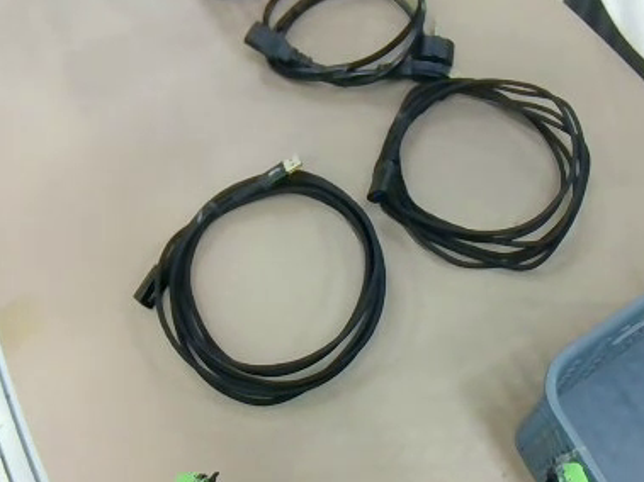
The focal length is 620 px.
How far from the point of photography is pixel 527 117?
48.6 cm

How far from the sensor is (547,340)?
40.8 centimetres

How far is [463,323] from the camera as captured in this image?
41.9cm

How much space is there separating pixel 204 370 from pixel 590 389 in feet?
0.870

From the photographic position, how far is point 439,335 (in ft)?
1.365

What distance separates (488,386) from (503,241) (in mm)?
107

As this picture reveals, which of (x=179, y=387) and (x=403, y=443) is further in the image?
(x=179, y=387)

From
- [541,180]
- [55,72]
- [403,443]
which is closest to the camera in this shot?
[403,443]

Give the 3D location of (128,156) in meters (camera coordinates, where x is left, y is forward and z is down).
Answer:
(0.166, 0.508, -0.074)

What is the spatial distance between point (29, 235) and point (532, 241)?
0.403m

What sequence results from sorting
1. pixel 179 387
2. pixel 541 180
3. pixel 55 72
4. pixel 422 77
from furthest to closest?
pixel 55 72, pixel 422 77, pixel 541 180, pixel 179 387

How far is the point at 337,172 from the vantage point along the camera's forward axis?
0.483 meters

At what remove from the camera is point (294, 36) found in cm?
55.8

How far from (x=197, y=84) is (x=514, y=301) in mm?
331

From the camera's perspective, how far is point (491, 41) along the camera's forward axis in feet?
1.774

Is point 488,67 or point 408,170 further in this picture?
point 488,67

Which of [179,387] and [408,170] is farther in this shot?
[408,170]

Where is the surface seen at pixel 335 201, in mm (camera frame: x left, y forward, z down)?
(-10, 460, -30)

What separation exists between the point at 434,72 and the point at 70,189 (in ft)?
1.056

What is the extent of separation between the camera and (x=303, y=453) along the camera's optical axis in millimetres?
385

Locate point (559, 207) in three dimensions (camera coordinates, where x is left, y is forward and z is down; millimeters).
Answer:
(-184, 456, -29)

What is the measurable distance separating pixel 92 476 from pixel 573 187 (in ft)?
1.356

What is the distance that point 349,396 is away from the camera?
40.1cm
